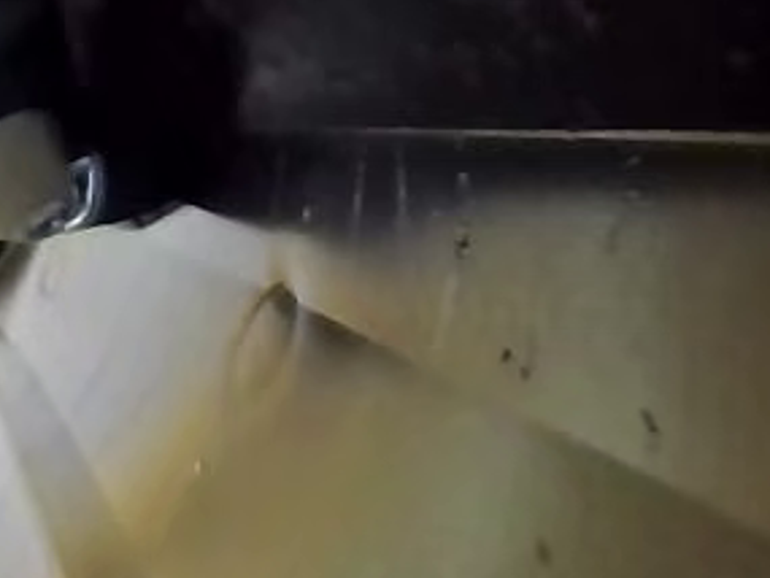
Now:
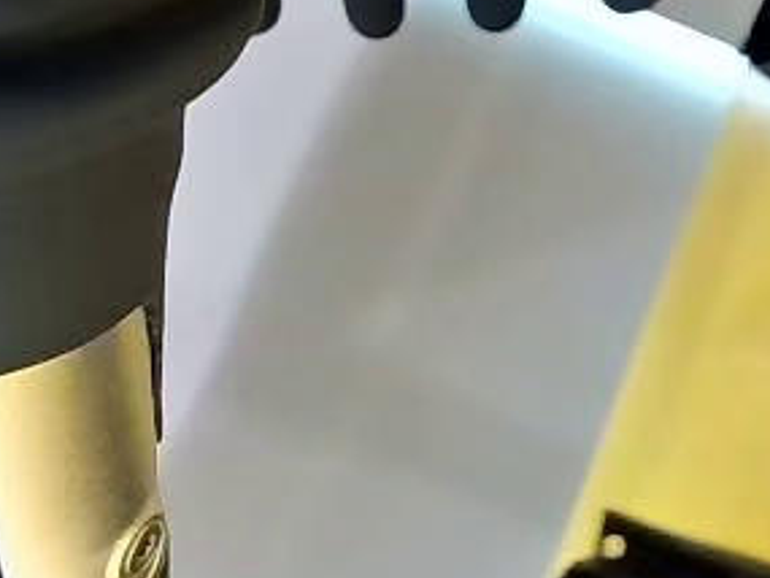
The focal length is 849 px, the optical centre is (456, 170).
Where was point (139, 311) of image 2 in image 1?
on the gripper
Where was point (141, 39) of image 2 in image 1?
on the gripper
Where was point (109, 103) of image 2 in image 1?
on the gripper
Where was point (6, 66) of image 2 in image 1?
on the gripper
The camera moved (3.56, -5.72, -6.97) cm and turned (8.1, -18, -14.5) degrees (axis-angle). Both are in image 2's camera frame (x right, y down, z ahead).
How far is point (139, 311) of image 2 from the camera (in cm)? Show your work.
In image 1: it moves with the camera, so can't triangulate
Estimated depth ≈ 7.5 cm
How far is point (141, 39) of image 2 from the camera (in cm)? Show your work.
In image 1: it moves with the camera, so can't triangulate
Estimated depth ≈ 6.0 cm
